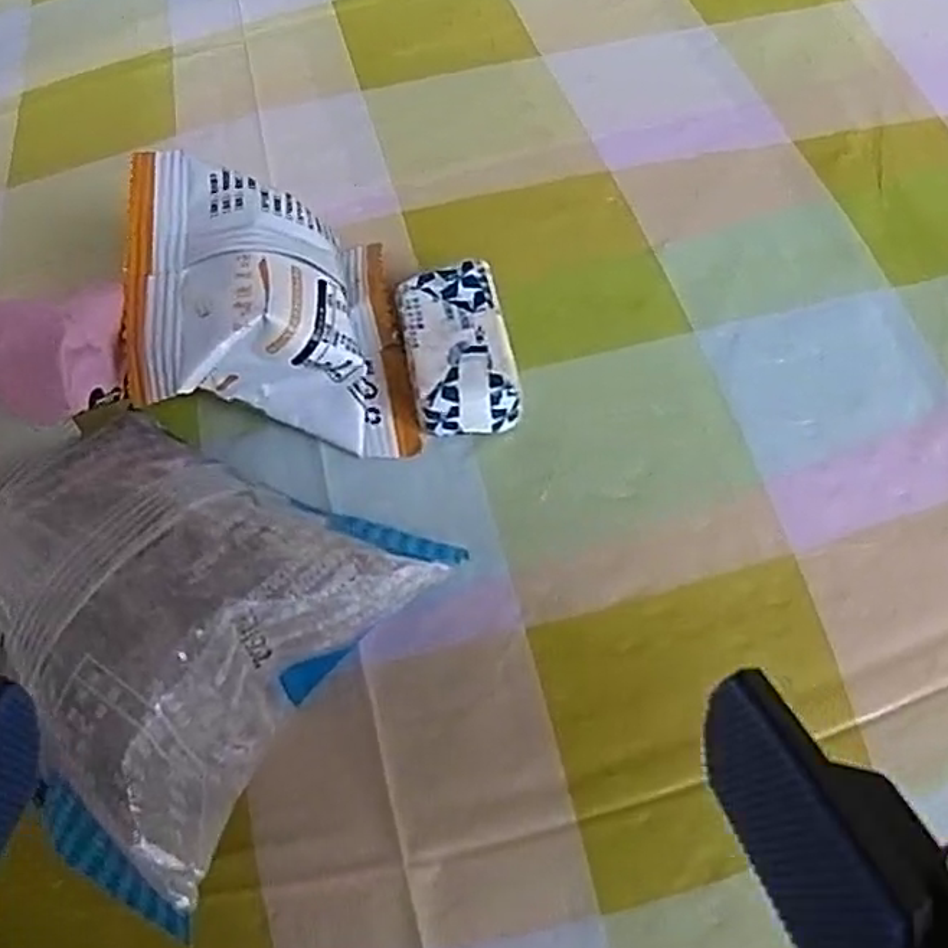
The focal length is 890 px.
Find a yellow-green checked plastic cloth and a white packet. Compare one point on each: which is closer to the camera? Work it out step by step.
Yellow-green checked plastic cloth: pixel (893, 39), depth ≈ 23.2 cm
White packet: pixel (245, 300), depth ≈ 16.3 cm
Comparison: 16.3 < 23.2
Closer: white packet
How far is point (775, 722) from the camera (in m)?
0.093
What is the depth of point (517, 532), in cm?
17.5
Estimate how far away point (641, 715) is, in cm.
15.3
